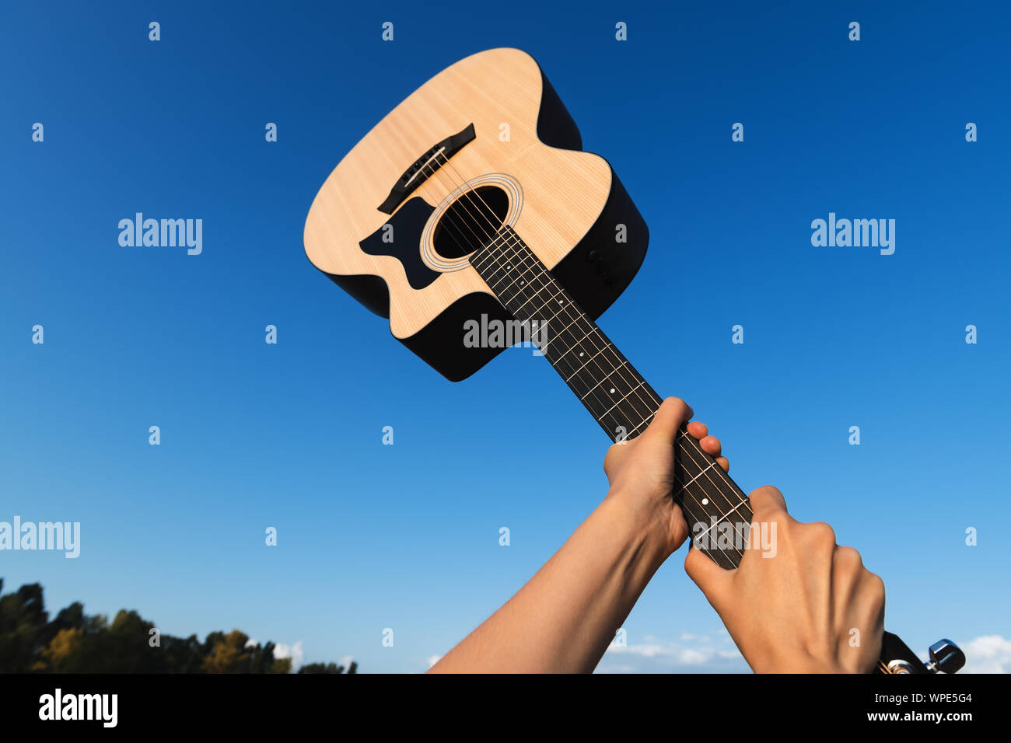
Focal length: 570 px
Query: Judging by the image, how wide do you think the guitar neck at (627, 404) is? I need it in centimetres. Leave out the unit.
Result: 5.0
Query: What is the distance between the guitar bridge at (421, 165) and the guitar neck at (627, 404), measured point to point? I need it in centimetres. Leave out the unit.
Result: 48.0
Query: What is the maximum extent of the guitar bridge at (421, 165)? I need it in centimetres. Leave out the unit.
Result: 16.5
